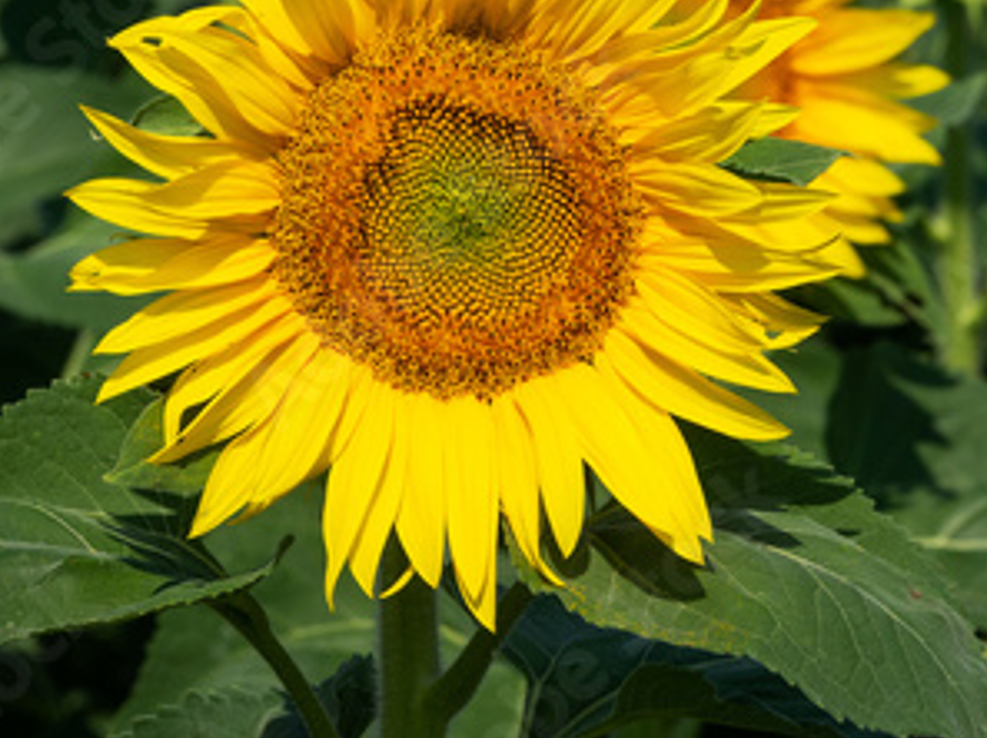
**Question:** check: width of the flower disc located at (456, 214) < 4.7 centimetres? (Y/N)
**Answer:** N

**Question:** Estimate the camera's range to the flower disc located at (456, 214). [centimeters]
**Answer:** Approx. 79.7 centimetres

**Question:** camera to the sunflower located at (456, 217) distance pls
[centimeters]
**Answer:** Approx. 79.7 centimetres

